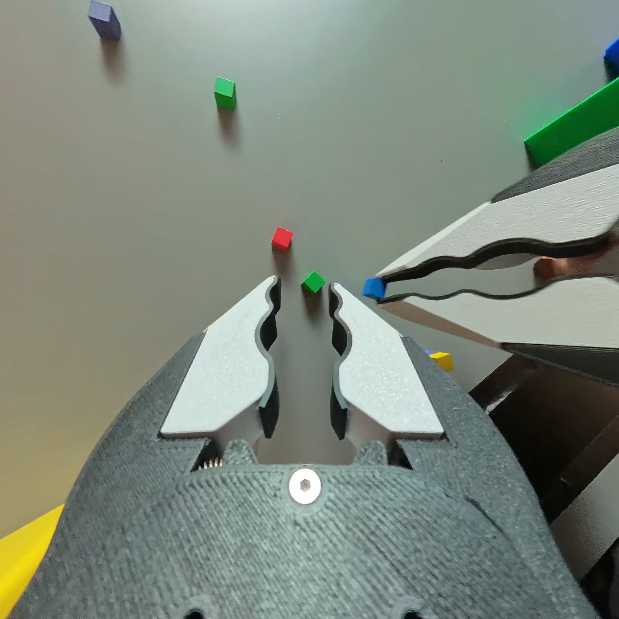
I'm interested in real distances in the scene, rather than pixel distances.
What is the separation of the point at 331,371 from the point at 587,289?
0.12 meters

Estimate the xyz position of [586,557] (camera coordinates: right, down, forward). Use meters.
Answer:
(0.219, 0.196, 0.205)

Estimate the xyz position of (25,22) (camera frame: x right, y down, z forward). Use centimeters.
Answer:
(-15.4, -15.6, 14.1)

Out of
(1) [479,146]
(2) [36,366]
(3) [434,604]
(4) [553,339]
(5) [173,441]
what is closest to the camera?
(3) [434,604]

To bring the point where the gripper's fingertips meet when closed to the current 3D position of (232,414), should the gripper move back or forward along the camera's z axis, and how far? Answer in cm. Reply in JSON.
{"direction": "back", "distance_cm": 8.6}

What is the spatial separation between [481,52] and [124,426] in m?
0.32

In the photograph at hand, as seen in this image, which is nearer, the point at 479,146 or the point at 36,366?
the point at 36,366

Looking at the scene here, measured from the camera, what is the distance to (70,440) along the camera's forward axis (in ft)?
0.46

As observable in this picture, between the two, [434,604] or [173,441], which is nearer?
[434,604]

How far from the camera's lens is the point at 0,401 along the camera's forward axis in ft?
0.44

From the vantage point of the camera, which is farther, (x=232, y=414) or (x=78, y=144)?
(x=78, y=144)

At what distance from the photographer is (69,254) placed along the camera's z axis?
0.469ft

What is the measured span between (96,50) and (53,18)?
25 millimetres

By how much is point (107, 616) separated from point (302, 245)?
160 mm

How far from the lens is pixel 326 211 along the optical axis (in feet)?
0.57

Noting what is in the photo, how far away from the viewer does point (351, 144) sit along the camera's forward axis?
7.02 inches

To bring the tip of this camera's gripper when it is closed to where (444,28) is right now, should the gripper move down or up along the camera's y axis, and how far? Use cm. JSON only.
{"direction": "up", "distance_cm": 19.6}

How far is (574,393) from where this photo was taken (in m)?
0.21

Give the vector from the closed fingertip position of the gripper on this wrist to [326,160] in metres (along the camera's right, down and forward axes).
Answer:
(0.012, -0.086, 0.022)

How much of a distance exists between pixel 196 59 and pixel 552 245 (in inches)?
8.49

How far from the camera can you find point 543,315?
0.10m

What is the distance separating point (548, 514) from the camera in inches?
7.85

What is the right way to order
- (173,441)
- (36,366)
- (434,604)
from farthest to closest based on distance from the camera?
(36,366) → (173,441) → (434,604)

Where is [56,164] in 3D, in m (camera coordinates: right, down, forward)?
(-0.139, -0.080, 0.143)

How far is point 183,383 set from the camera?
0.08 meters

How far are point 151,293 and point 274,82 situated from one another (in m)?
0.15

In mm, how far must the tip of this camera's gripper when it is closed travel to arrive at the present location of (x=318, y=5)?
193
